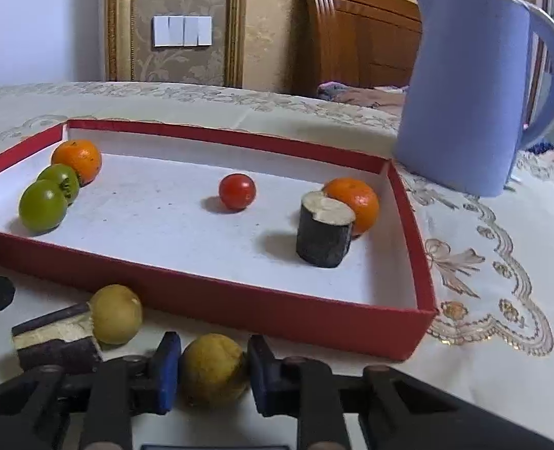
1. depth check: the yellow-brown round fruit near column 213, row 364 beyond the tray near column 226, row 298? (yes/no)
no
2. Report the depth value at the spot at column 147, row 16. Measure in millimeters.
884 mm
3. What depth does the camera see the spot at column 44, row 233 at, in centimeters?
22.8 cm
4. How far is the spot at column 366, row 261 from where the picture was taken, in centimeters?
24.5 cm
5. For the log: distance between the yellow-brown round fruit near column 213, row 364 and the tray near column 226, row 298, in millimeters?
48 mm
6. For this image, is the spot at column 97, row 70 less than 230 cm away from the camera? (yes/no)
yes
